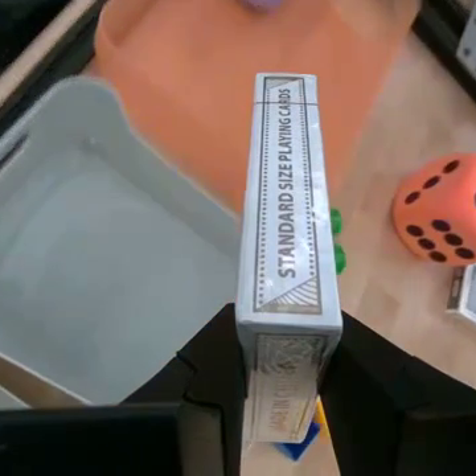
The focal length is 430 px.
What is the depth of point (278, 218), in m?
0.089
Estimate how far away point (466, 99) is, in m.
0.508
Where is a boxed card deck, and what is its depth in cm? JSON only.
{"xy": [290, 210], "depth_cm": 9.0}
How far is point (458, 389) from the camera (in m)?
0.062
